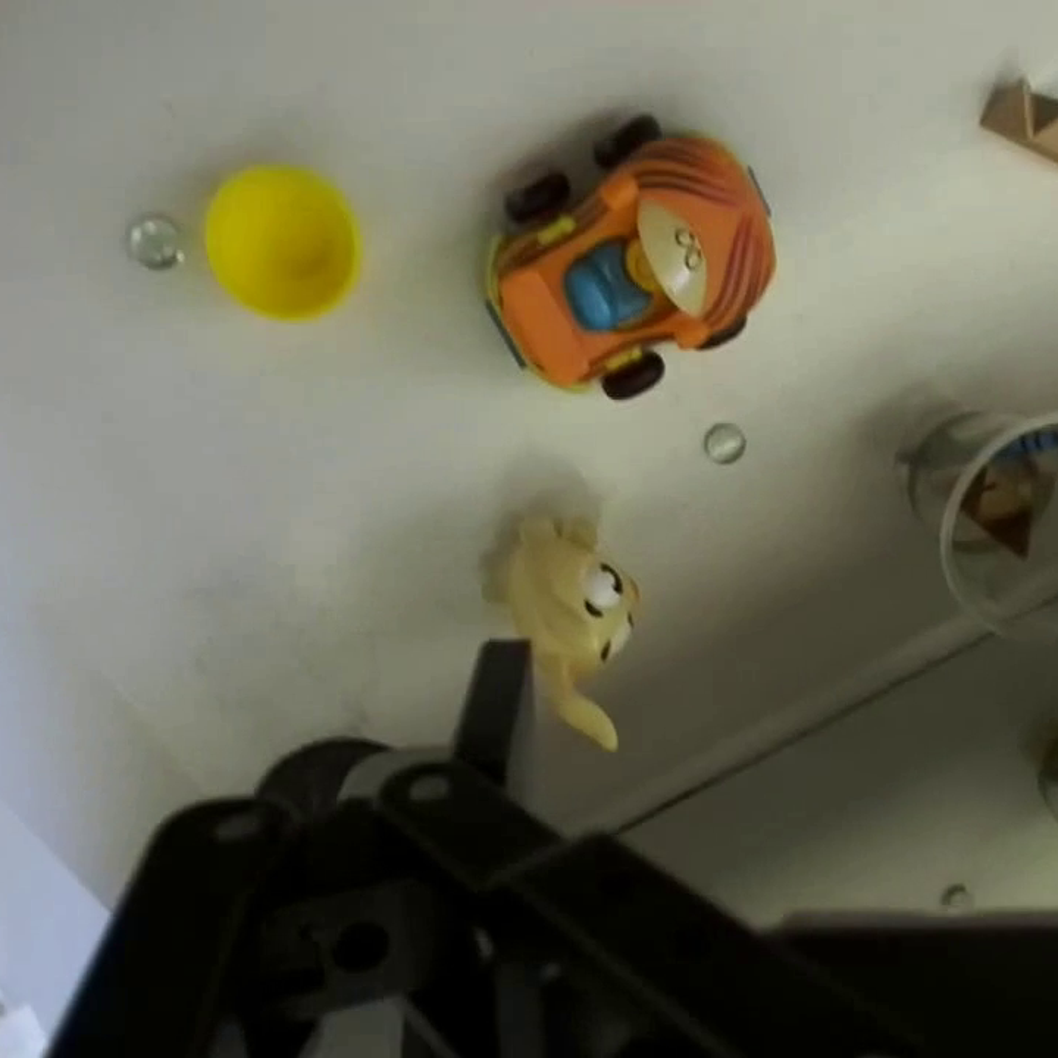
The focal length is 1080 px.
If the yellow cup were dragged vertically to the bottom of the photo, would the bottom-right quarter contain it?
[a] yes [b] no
[b]
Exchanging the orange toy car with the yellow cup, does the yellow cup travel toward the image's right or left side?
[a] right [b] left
[a]
